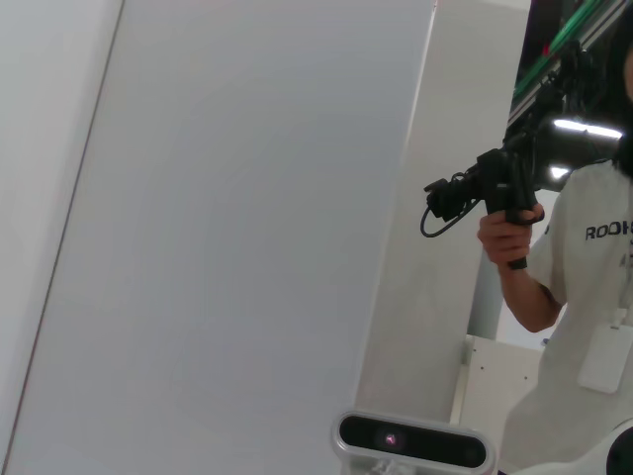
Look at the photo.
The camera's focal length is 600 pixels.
**Question:** Range to the surface at (601, 396) in m?
**Answer:** Roughly 0.881 m.

**Question:** What's the length of the vector from the surface at (327, 356) to the surface at (601, 396) in m?
**Answer:** Roughly 0.440 m.

**Question:** how far away is the surface at (94, 26) from the camera in this shot
Give it in m.
**Answer:** Roughly 0.714 m.

**Question:** What distance is the surface at (364, 266) from the camera at in m?
**Answer:** Roughly 0.722 m.

**Question:** Estimate depth: the surface at (327, 356). Give it in m.
**Answer:** Roughly 0.720 m.

**Question:** Is the surface at (491, 382) nearer the camera than the surface at (76, 88), or is it the reverse?
**Answer:** The surface at (76, 88).

